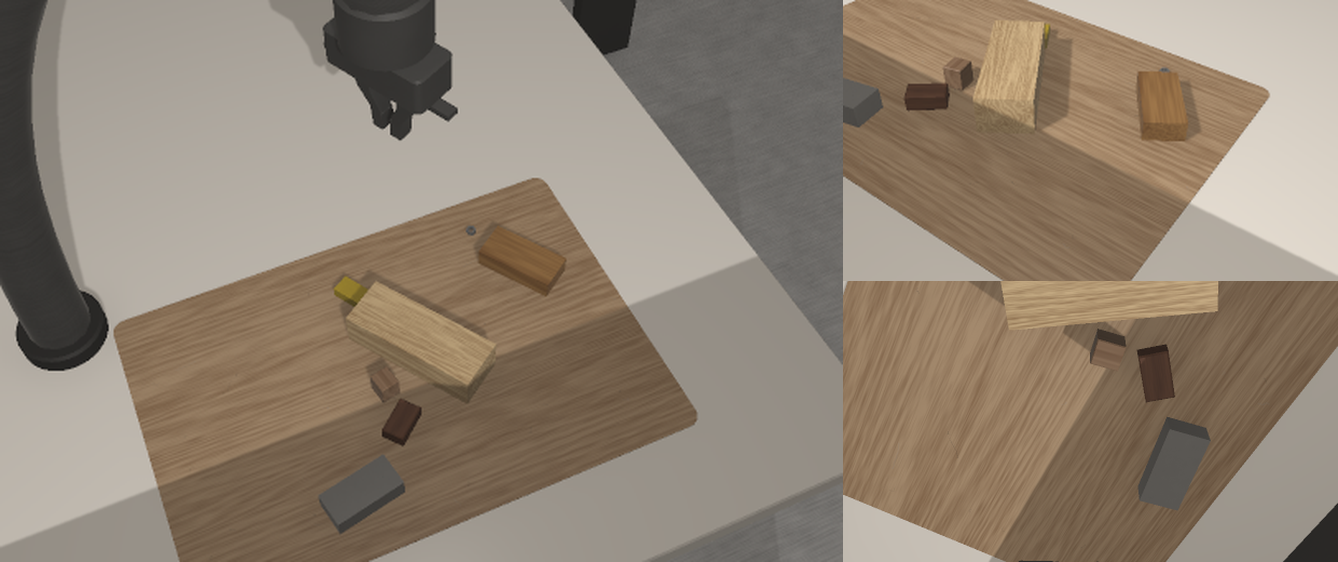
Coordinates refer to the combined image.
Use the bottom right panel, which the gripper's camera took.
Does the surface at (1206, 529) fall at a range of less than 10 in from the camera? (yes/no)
no
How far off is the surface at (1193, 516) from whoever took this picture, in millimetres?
532 mm
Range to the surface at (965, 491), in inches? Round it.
21 in
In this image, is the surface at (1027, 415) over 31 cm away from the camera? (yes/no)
yes
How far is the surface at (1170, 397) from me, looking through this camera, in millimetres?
478 mm
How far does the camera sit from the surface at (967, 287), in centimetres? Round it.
44 cm
